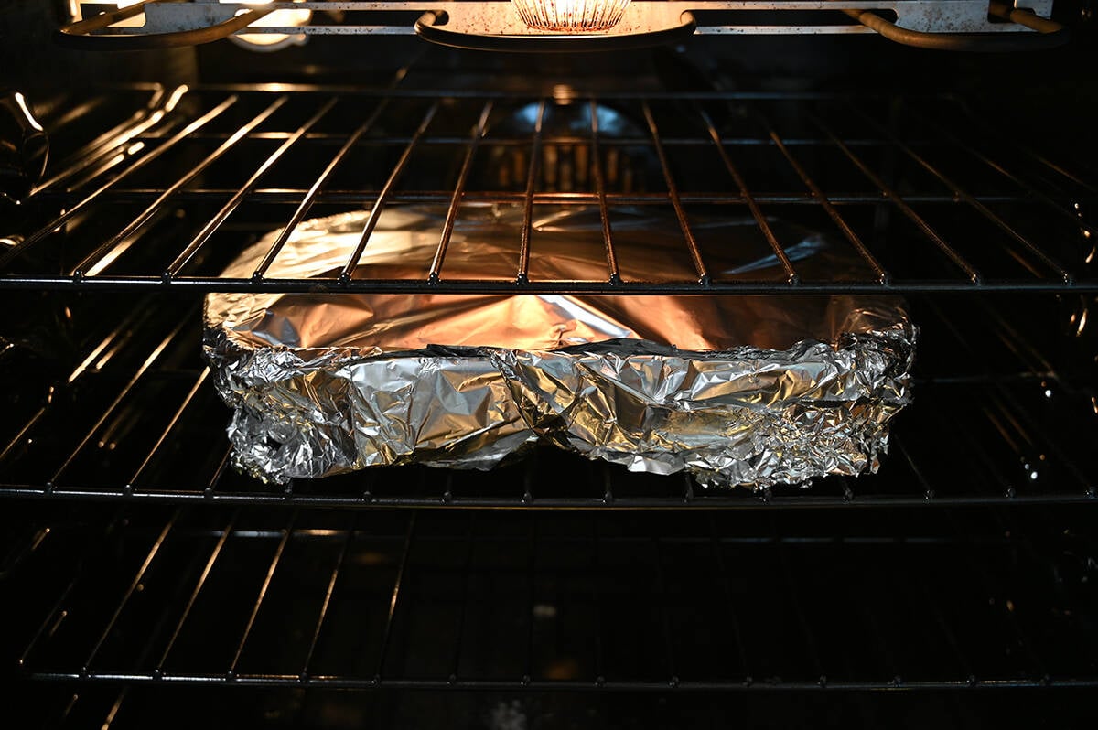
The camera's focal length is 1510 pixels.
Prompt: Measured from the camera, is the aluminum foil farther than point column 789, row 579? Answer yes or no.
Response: no

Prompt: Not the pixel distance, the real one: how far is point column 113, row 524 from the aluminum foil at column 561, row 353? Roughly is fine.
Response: Somewhere around 342 millimetres.

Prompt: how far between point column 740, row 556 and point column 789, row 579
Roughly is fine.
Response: I'd say 55 millimetres.

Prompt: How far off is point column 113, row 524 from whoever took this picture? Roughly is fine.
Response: Roughly 936 millimetres.

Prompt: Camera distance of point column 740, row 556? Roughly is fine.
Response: I'd estimate 996 millimetres.

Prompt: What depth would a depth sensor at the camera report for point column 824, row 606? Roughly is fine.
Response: Roughly 948 millimetres.

